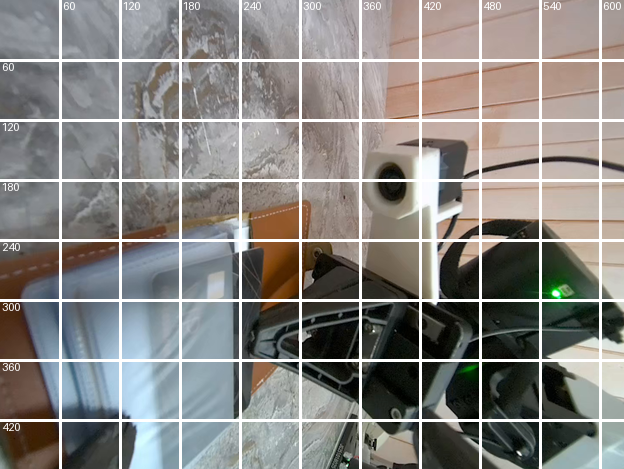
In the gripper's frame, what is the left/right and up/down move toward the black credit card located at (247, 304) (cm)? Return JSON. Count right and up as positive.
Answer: {"right_cm": -0.9, "up_cm": 0.9}
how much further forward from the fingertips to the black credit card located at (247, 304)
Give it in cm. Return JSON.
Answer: {"value_cm": 5.3}
